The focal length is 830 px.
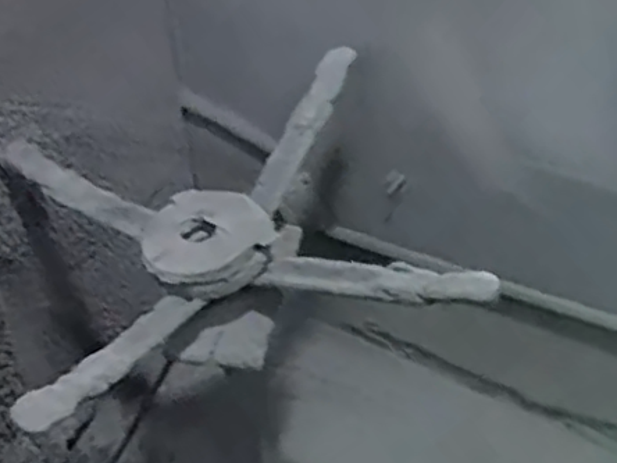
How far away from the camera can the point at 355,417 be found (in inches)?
71.81

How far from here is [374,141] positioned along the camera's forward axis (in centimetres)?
154.4

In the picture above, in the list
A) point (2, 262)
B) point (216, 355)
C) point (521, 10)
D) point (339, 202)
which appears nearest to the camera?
point (216, 355)

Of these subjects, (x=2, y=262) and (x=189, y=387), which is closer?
(x=2, y=262)

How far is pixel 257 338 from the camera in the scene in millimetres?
1065

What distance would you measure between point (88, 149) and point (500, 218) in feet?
2.630

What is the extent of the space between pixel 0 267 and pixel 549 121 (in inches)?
39.82

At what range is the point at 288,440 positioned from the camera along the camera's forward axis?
1819mm

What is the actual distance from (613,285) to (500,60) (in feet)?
1.688

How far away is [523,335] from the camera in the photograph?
1752 mm

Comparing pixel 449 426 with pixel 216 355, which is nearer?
pixel 216 355

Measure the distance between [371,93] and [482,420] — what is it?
2.481 ft

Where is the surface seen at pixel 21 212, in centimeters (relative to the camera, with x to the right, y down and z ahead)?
(-47.3, -3.3, 133.1)

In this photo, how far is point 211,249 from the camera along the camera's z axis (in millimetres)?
1077

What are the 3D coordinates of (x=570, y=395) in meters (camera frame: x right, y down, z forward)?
(0.535, 0.337, 1.753)

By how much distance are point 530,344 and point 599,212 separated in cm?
30.7

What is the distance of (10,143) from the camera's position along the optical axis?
124.5cm

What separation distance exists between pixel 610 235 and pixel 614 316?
169 millimetres

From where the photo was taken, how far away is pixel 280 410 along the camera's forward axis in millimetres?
1848

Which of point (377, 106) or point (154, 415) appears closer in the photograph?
point (377, 106)

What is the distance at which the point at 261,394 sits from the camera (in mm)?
1847

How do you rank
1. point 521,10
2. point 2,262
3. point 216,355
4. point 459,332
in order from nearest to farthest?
1. point 216,355
2. point 2,262
3. point 521,10
4. point 459,332

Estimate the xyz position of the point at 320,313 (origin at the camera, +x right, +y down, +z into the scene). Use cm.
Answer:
(2.5, 17.8, 179.9)
